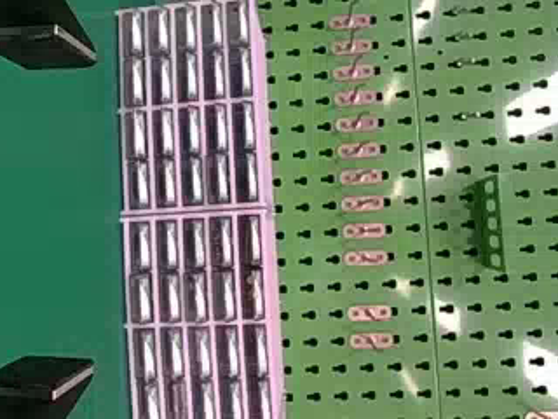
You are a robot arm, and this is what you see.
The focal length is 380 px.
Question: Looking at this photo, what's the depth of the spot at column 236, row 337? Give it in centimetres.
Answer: 55.0

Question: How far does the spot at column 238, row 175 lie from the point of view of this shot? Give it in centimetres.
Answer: 56.4

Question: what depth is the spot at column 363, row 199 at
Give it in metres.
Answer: 0.693

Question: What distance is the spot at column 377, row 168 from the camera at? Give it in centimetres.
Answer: 69.5

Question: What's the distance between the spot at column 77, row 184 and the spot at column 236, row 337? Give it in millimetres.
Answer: 303

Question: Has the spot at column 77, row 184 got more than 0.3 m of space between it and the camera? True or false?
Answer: true

